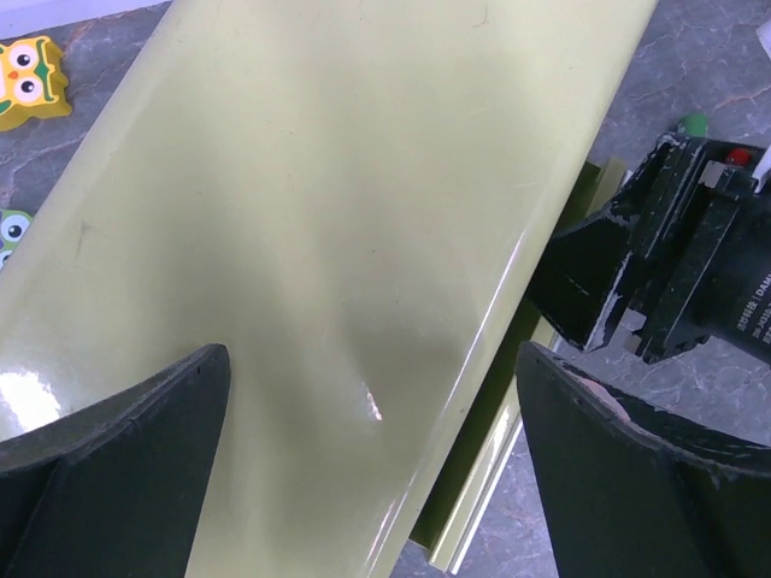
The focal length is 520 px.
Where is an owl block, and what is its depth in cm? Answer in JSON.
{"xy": [9, 81], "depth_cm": 33.4}
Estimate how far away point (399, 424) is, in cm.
16.4
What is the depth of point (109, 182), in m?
0.15
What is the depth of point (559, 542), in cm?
11.5
